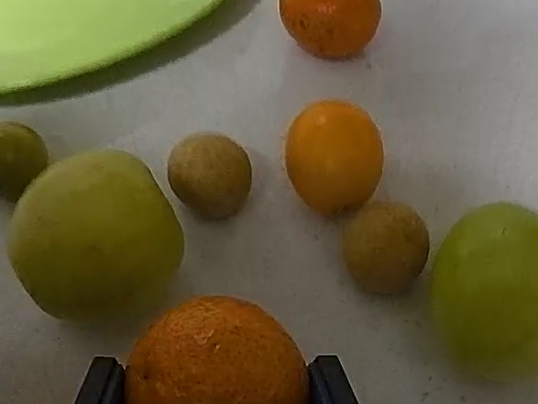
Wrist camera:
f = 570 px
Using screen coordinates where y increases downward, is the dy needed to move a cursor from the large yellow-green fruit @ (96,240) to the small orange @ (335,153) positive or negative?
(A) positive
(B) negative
B
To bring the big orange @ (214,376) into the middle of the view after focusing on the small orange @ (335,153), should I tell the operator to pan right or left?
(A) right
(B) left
B
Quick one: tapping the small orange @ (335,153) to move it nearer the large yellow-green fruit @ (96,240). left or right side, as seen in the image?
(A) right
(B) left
A
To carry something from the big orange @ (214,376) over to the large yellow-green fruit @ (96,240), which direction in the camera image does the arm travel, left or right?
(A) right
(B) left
B
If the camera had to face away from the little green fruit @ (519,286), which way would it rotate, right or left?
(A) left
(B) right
A
